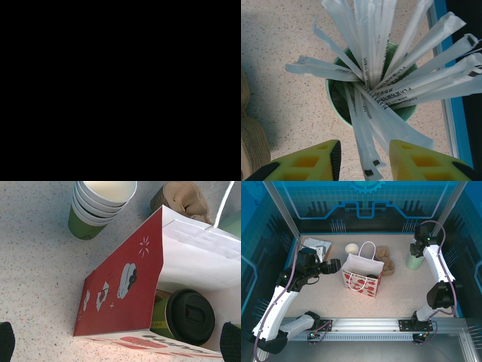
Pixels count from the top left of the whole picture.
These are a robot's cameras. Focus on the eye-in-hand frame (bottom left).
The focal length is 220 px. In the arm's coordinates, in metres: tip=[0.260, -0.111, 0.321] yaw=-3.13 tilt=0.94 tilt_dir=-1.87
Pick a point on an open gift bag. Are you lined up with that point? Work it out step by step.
Open gift bag: at (122, 289)
Spot straight below the gripper: (46, 344)
Error right in the image: about 0.053 m
Error up in the image: about 0.051 m
Image right, in the arm's axes = (cos(yaw), sin(yaw)) = (cos(-3.13), sin(-3.13)) = (-1.000, -0.012)
Image up, in the arm's axes = (-sin(yaw), cos(yaw)) = (0.012, -1.000)
Move = error right * image right + error up * image up = 0.053 * (-1.000, -0.012) + 0.051 * (0.012, -1.000) = (-0.052, -0.052) m
New position = tip + move = (0.260, -0.111) + (-0.052, -0.052) = (0.208, -0.163) m
Distance to move = sqrt((-0.052)^2 + (-0.052)^2) = 0.074 m
Lined up (within 0.02 m)? 0.074 >= 0.02, so no
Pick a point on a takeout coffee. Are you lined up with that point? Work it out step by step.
Takeout coffee: at (190, 316)
Spot straight below the gripper: (46, 344)
Error right in the image: about 0.195 m
Error up in the image: about 0.039 m
Image right, in the arm's axes = (cos(yaw), sin(yaw)) = (cos(-3.13), sin(-3.13)) = (-1.000, -0.012)
Image up, in the arm's axes = (-sin(yaw), cos(yaw)) = (0.012, -1.000)
Move = error right * image right + error up * image up = 0.195 * (-1.000, -0.012) + 0.039 * (0.012, -1.000) = (-0.195, -0.041) m
New position = tip + move = (0.260, -0.111) + (-0.195, -0.041) = (0.065, -0.152) m
Distance to move = sqrt((-0.195)^2 + (-0.041)^2) = 0.199 m
Lined up (within 0.02 m)? 0.199 >= 0.02, so no
